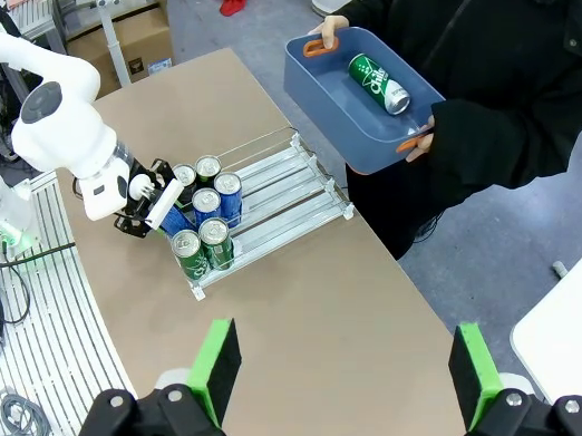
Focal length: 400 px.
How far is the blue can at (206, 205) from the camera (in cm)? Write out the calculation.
Real size ≈ 5.6 cm
Edge pixels: (204, 188), (209, 218)
Apparent size = sqrt((209 - 204)^2 + (218 - 188)^2) = 30 px
Distance = focal length * real size / apparent size = 400 * 5.6 / 30 = 74.7 cm
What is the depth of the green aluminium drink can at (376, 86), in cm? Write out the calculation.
Real size ≈ 5.1 cm
Edge pixels: (369, 94), (388, 75)
Apparent size = sqrt((388 - 369)^2 + (94 - 75)^2) = 27 px
Distance = focal length * real size / apparent size = 400 * 5.1 / 27 = 75.6 cm
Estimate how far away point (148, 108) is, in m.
0.956
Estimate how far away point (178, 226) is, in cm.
69.1
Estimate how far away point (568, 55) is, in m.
0.546
